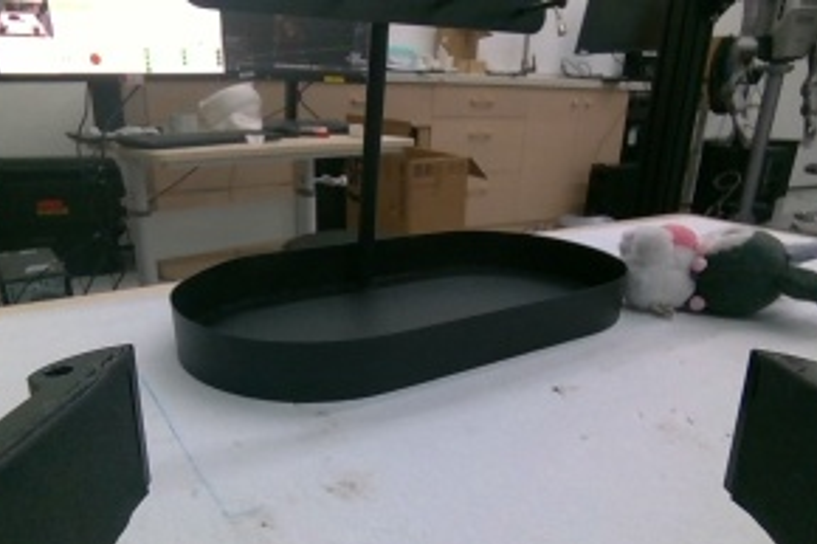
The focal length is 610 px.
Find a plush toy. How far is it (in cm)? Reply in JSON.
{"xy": [719, 274], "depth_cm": 38.6}
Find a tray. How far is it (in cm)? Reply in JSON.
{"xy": [347, 319], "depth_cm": 37.9}
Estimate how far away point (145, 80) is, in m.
1.600
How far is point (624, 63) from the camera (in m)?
3.219
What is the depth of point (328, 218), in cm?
245.6
